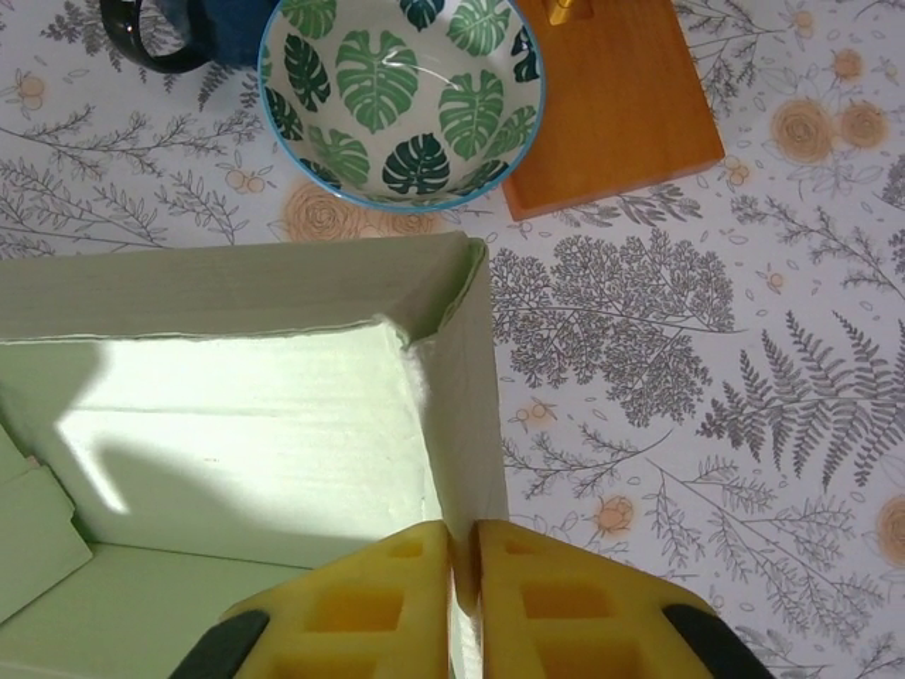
Which side of the image is free of the orange wooden board at x=608, y=99, right or left?
Options: left | right
left
Which half of the photo would you search to find the part of the orange wooden board at x=608, y=99, left or right?
Options: right | left
right
